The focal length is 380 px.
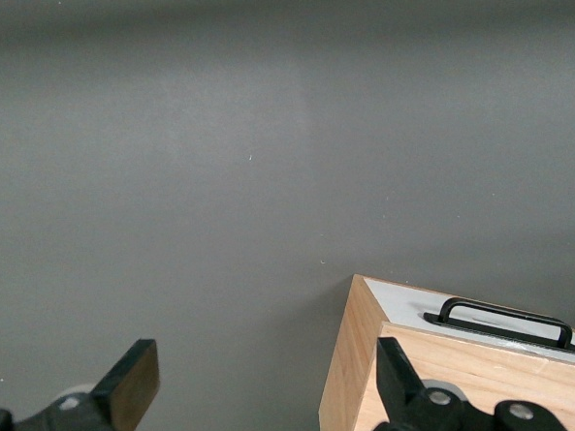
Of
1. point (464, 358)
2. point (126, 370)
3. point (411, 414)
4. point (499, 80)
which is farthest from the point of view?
point (499, 80)

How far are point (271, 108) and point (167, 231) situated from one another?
26.0 cm

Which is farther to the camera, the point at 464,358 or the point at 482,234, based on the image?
the point at 482,234

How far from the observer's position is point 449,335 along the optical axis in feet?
1.362

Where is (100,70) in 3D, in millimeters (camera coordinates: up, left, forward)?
(226, 291, 586)

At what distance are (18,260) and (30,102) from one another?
0.259 meters

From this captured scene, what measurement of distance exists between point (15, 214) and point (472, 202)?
2.447 ft

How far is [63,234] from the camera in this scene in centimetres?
61.9

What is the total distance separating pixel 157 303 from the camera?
0.630 m

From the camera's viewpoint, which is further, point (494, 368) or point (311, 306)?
point (311, 306)

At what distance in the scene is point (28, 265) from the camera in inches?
24.66

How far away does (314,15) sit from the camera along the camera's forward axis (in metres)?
0.571

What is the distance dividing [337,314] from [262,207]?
219mm

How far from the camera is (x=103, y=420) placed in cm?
9.8

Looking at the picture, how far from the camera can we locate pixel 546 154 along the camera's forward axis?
1.930 feet

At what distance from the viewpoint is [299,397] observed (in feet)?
2.119

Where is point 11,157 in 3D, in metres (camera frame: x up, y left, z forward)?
(0.093, 0.444, 0.605)

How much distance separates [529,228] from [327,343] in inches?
15.09

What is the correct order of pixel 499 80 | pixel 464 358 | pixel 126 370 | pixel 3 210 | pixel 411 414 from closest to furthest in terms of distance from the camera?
pixel 411 414 → pixel 126 370 → pixel 464 358 → pixel 499 80 → pixel 3 210

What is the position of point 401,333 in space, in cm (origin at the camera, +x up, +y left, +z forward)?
(-13.0, -12.5, 40.7)

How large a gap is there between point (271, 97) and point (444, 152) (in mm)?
285

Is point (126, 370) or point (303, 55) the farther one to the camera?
point (303, 55)

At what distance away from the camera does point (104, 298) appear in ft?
2.070
